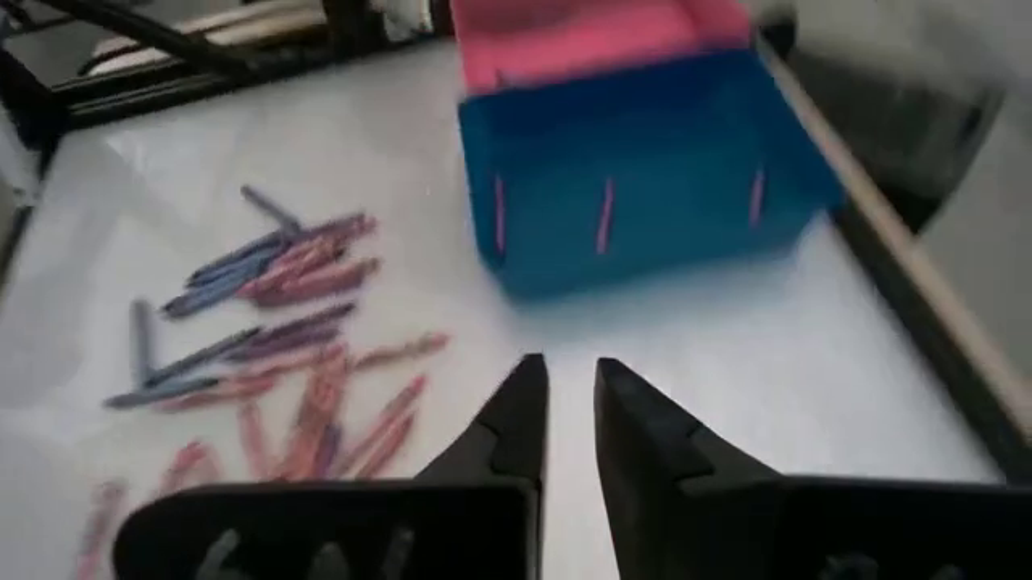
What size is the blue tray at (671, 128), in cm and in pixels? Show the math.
True size ≈ 26.9 cm
Opposite edges: (471, 204), (807, 135)
Size in the image = sqrt((807 - 471)^2 + (204 - 135)^2) = 343 px
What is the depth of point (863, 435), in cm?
32.2
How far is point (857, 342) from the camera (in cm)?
35.6
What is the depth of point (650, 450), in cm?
7.1
